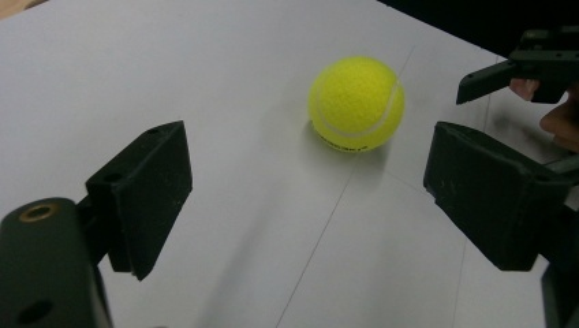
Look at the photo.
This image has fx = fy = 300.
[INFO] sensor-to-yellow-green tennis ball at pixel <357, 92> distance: 7 inches
